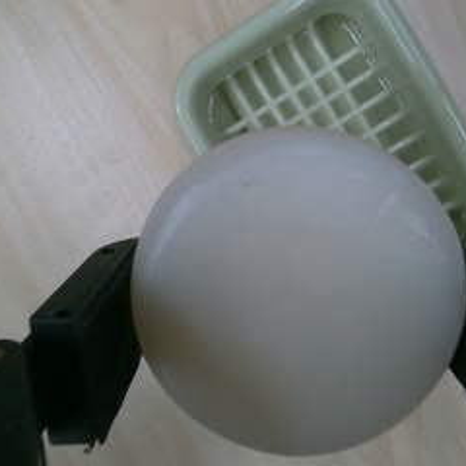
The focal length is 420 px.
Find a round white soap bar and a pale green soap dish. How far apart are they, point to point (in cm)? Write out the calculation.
Round white soap bar: at (299, 276), depth ≈ 7.3 cm
Pale green soap dish: at (323, 65), depth ≈ 15.2 cm
Offset across the image ≈ 7.1 cm
Depth offset = 15.2 - 7.3 = 7.9 cm
Total distance = √(offset across the image² + depth offset²) = √(7.1² + 7.9²) = 10.6 cm
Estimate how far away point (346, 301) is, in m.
0.073
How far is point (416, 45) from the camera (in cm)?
13.4
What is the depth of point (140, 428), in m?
0.198
